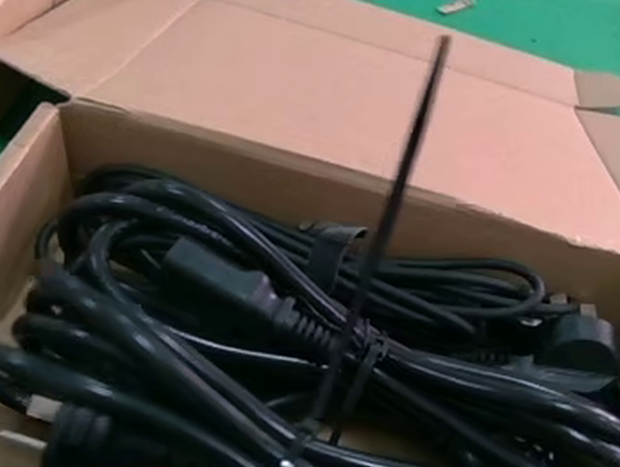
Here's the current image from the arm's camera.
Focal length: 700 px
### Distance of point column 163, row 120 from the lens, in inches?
roughly 10.3in

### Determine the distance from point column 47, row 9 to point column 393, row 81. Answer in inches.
roughly 6.8in

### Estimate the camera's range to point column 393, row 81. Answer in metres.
roughly 0.371m

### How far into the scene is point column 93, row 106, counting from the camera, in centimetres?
roughly 25.9cm

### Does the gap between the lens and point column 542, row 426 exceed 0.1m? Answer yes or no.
yes

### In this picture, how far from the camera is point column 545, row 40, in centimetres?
roughly 46.5cm

